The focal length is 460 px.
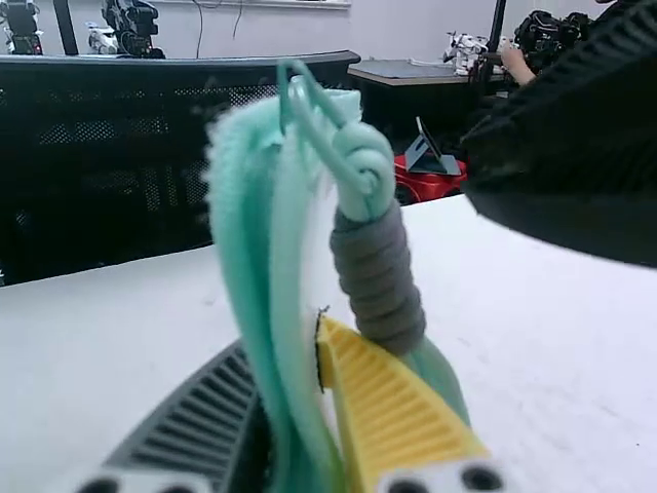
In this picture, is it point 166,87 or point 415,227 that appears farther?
point 415,227

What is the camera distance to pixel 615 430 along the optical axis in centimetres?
29.9

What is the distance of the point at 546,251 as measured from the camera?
0.535 m

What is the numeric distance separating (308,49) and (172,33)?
0.591 m

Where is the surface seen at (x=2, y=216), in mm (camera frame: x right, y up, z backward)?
(-365, 32, -521)

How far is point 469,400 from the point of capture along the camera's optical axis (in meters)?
0.323

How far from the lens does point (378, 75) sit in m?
1.880

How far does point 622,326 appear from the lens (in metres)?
0.405

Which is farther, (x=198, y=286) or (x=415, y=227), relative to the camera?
(x=415, y=227)

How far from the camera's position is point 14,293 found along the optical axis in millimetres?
429

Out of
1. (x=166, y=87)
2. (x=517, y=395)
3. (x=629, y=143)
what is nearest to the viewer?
(x=629, y=143)

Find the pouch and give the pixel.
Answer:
[257,257]

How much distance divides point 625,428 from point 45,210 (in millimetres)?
585

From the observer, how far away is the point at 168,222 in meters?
0.603

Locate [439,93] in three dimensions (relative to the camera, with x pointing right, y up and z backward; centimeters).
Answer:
(46.8, 63.4, -195.2)

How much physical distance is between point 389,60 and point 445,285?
6.801 feet

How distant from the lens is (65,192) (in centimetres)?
52.0
